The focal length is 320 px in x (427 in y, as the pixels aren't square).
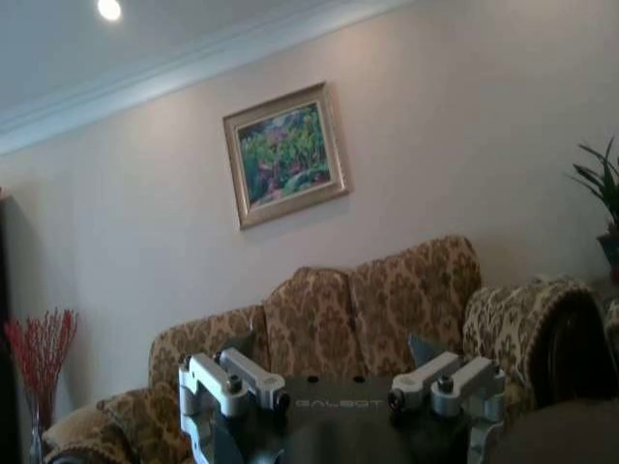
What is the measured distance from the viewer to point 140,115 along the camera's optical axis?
94.27 inches

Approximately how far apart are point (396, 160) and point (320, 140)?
1.791 feet

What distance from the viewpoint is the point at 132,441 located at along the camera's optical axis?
1371 mm

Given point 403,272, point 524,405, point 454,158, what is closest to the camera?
point 524,405

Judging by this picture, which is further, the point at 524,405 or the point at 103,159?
the point at 103,159

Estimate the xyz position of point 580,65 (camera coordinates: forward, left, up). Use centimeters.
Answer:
(218.8, -188.8, 91.4)

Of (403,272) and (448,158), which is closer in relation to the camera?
(403,272)

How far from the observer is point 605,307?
1.146 metres

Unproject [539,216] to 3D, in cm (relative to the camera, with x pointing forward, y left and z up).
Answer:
(209.6, -152.9, 11.4)

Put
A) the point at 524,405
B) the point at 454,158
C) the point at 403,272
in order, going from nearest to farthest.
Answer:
the point at 524,405
the point at 403,272
the point at 454,158

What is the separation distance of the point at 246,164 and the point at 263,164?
127mm

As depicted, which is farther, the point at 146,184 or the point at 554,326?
the point at 146,184

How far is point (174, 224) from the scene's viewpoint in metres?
2.274

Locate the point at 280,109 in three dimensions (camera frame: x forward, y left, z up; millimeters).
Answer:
(2289, 227, 705)

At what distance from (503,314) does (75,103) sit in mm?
3025

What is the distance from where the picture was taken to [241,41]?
93.21 inches

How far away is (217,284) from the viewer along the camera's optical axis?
220.6 centimetres

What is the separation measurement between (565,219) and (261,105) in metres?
2.171

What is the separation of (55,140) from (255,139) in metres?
1.598

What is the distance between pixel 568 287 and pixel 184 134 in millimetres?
2362

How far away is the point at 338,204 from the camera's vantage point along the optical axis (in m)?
2.225

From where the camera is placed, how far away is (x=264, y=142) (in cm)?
227.9

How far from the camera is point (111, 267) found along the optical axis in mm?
2270
